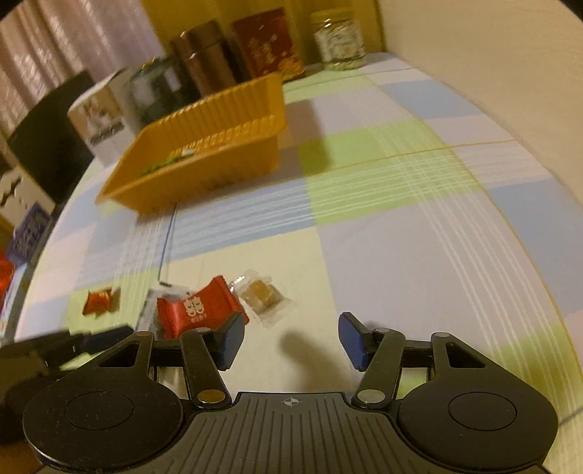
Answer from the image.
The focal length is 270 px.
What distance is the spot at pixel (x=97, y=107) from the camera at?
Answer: 40.6 centimeters or so.
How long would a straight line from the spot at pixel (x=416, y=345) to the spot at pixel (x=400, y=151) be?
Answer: The distance is about 26.0 centimeters.
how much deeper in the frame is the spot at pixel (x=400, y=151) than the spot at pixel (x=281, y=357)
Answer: Looks like 9.5 centimeters.
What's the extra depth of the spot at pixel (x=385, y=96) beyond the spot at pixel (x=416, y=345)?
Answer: Estimated 28.5 centimeters.
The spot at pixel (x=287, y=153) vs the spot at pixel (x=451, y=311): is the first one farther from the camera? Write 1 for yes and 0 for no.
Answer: 1
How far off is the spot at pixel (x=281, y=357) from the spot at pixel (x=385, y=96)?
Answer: Looks like 40.7 centimeters.
